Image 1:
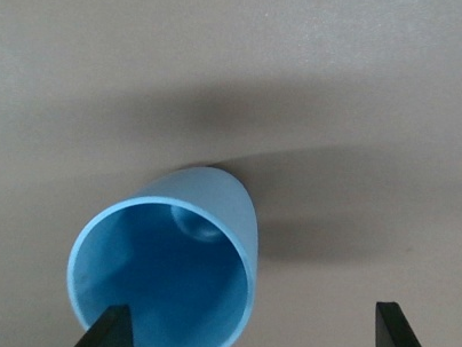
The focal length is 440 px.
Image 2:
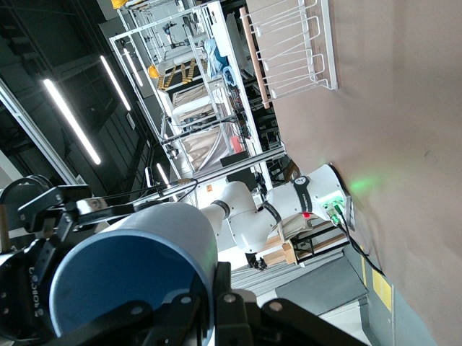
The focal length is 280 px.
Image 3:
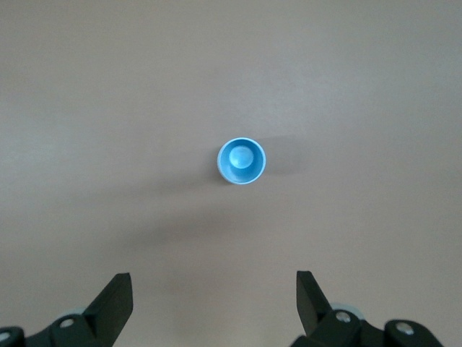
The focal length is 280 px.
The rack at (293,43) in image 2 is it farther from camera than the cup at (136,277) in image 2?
yes
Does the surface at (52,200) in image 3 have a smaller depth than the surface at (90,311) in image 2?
no
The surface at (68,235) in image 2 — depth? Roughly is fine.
approx. 235 millimetres
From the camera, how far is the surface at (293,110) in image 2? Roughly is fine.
approx. 1232 millimetres
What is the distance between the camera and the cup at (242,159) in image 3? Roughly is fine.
approx. 572 millimetres
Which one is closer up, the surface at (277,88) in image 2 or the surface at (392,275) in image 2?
the surface at (392,275) in image 2
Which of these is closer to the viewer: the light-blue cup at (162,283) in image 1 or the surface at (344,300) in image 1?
the light-blue cup at (162,283) in image 1
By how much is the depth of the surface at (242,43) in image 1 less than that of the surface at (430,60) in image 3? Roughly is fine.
267 millimetres
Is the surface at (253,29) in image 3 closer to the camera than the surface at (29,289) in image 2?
no
